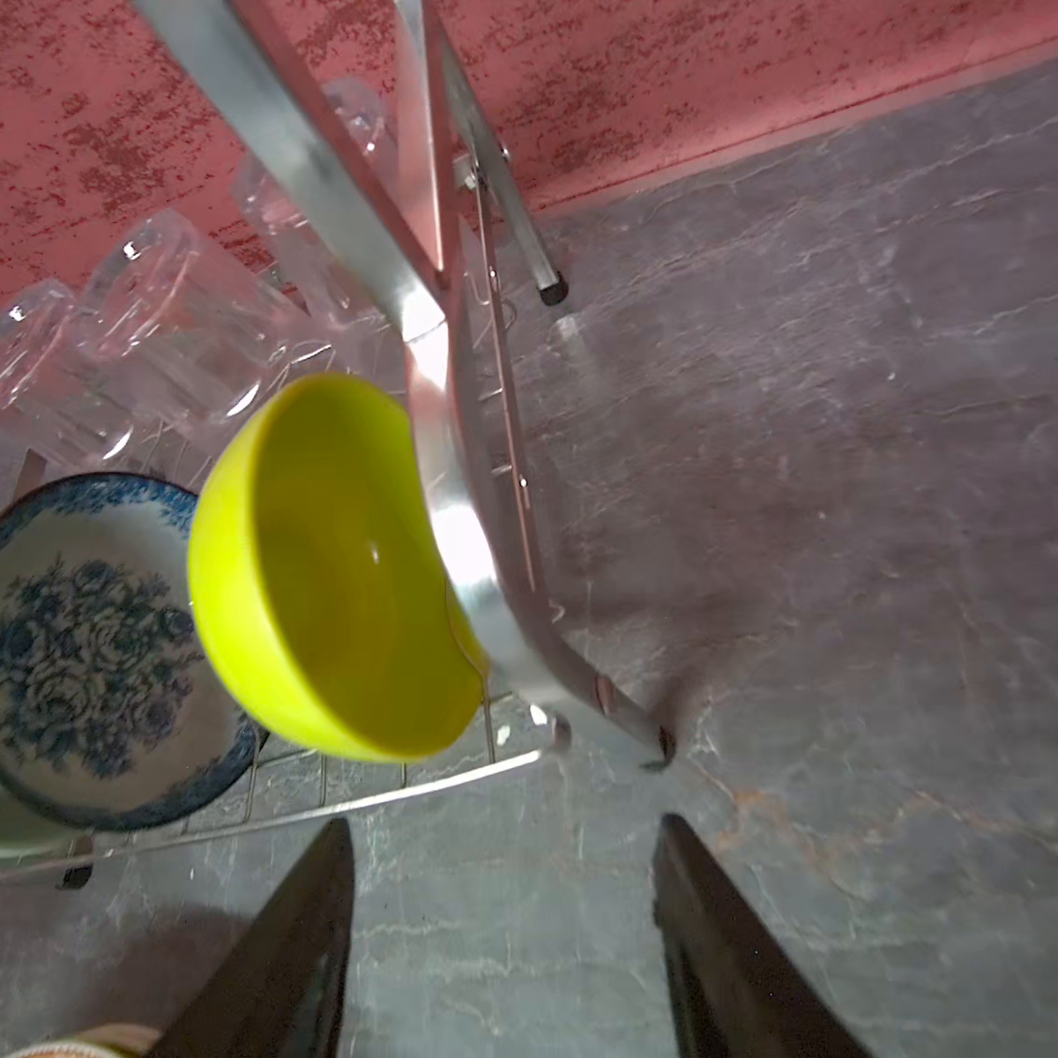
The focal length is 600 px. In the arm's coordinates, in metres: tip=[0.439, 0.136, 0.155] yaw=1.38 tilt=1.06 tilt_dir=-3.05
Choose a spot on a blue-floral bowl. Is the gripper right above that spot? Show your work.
Blue-floral bowl: pixel (95, 718)
Where the gripper would land: (671, 866)
Error right in the image ≈ -0.189 m
Error up in the image ≈ 0.047 m
Image right, in the arm's axes = (cos(yaw), sin(yaw)) = (cos(1.38), sin(1.38)) = (0.190, 0.982)
Image up, in the arm's axes = (-sin(yaw), cos(yaw)) = (-0.982, 0.190)
Move = error right · image right + error up · image up = -0.189 · (0.190, 0.982) + 0.047 · (-0.982, 0.190) = (-0.082, -0.177) m
Target = tip + move = (0.439, 0.136) + (-0.082, -0.177) = (0.357, -0.041) m
Length of the move = √((-0.082)² + (-0.177)²) = 0.195 m
Lined up (within 0.02 m)? 0.195 ≥ 0.02, so no
